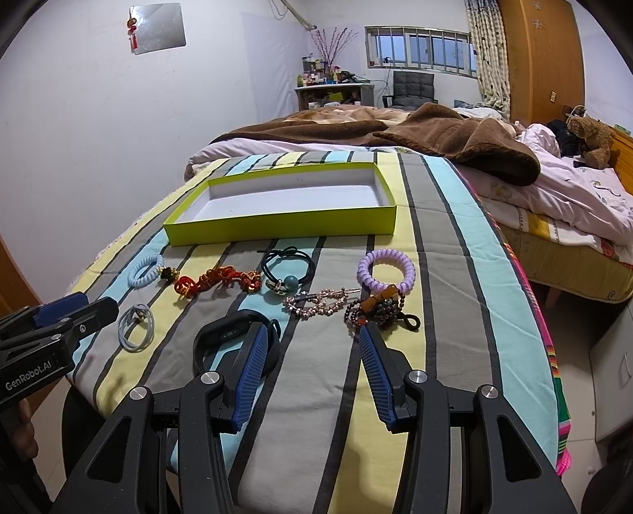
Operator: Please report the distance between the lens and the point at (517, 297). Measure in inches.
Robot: about 6.6 inches
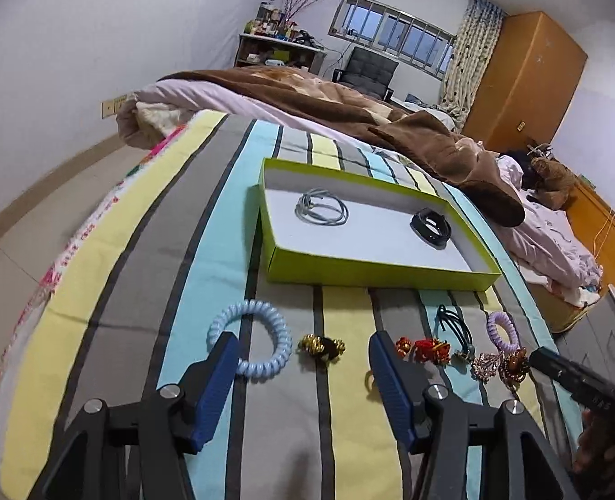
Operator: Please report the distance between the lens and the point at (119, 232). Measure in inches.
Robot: about 7.6 inches
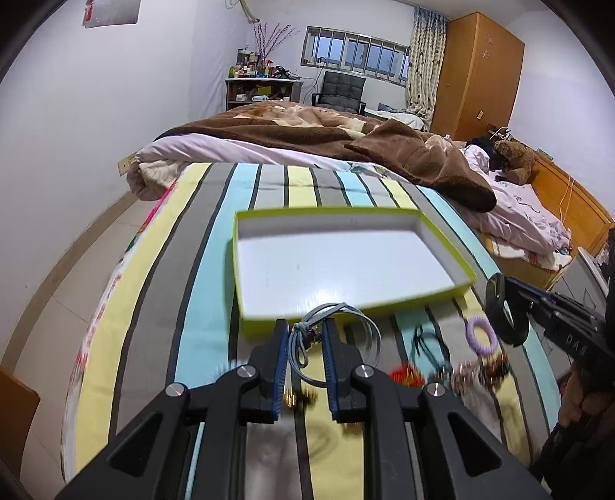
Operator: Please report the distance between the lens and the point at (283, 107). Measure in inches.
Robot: about 48.6 inches
